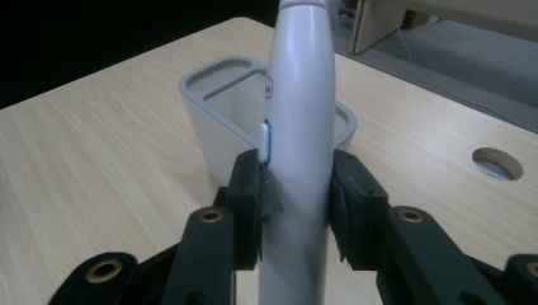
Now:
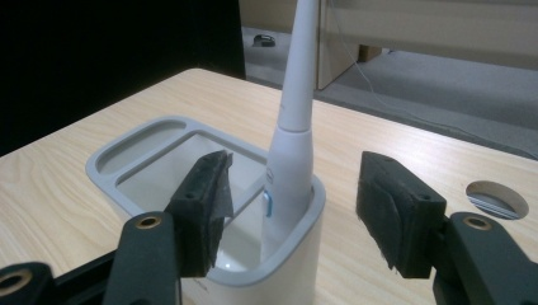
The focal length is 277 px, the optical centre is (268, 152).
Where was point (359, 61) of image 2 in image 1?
[403, 28]
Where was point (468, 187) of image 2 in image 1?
[476, 152]
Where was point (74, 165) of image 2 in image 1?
[140, 92]
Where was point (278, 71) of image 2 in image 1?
hidden
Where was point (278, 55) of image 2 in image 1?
hidden
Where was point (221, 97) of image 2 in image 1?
[266, 47]
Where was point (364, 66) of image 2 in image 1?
[407, 34]
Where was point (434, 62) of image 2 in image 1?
[485, 37]
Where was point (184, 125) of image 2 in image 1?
[249, 64]
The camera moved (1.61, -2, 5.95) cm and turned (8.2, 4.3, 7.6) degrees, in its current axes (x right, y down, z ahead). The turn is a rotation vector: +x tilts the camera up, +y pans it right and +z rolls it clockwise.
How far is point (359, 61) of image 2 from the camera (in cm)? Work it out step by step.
In image 1: (403, 28)
Lens distortion: small
Corrected for the turn = (403, 28) rotated by (-8.2, -4.3, -7.6) degrees = (358, 62)
Disparity in x = 358 - 359 = -1 px, too small to triangulate
Depth ~ 195.8 cm
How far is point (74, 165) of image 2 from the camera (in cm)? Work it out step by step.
In image 1: (140, 92)
Lens distortion: small
Corrected for the turn = (140, 92) rotated by (-8.2, -4.3, -7.6) degrees = (112, 150)
Disparity in x = 112 - 74 = 38 px
Pixels from centre = 112 - 268 = -156 px
Depth = (focal length * move right - pixels from centre * move ahead) / disparity = (277 * 1.61 - (-156) * 5.95) / 38 = (445.97 - (-928.2)) / 38 = 1374.17 / 38 = 36.2 cm
